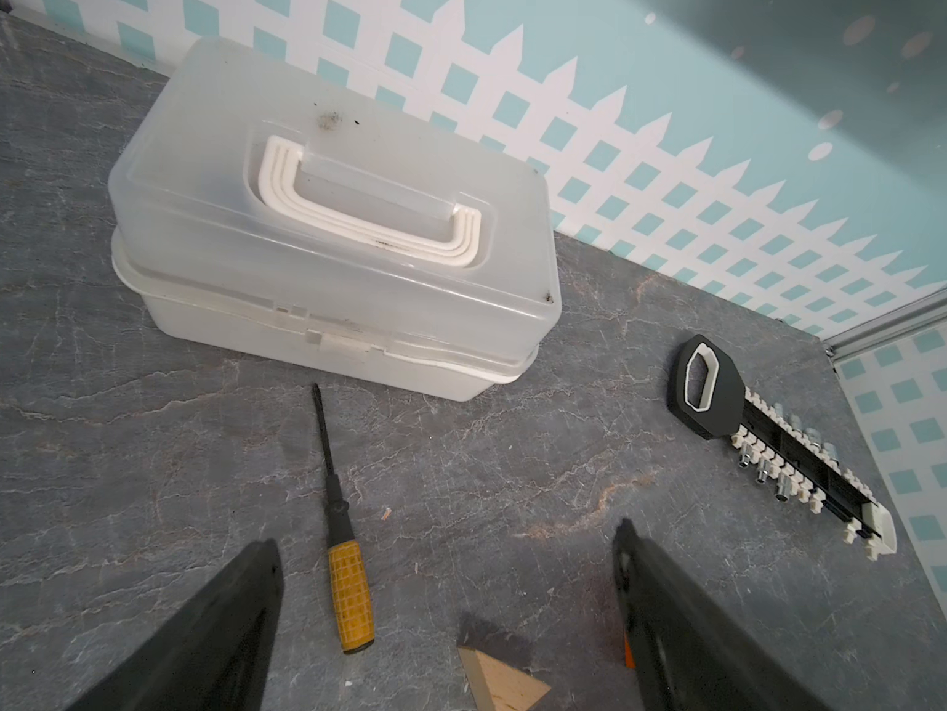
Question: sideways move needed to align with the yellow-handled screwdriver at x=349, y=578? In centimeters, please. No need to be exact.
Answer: 6 to the left

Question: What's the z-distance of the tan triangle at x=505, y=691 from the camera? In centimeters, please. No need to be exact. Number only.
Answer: 25

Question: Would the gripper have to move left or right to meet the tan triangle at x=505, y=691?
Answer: right

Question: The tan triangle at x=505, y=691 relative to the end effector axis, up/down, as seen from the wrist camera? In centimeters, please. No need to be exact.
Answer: 20 down

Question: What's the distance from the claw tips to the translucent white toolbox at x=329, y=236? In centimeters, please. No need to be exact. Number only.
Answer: 17

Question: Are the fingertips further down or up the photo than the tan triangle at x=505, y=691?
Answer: up

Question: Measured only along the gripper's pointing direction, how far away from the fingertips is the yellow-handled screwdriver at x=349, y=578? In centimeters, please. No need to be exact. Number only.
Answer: 10

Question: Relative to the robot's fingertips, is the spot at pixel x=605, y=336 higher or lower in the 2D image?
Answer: higher

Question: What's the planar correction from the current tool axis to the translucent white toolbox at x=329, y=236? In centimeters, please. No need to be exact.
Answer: 6 to the left, then 3 up

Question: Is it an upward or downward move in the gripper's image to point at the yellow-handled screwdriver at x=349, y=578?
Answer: down

